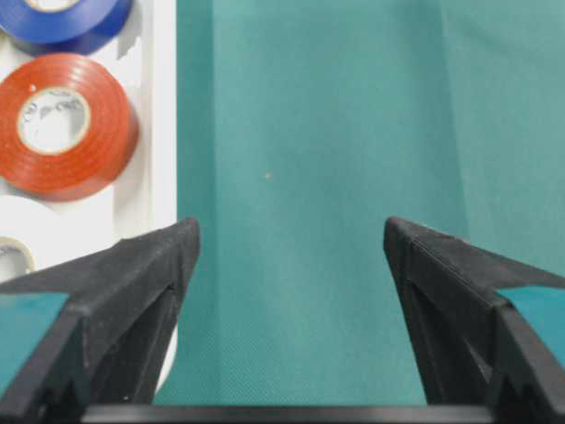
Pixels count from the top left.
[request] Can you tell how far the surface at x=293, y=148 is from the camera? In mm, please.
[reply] 297 mm
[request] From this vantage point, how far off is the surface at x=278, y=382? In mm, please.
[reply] 264 mm
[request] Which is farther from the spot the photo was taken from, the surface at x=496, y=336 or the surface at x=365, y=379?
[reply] the surface at x=365, y=379
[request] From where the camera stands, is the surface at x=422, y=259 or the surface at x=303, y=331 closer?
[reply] the surface at x=422, y=259
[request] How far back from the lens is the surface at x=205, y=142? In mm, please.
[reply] 300 mm
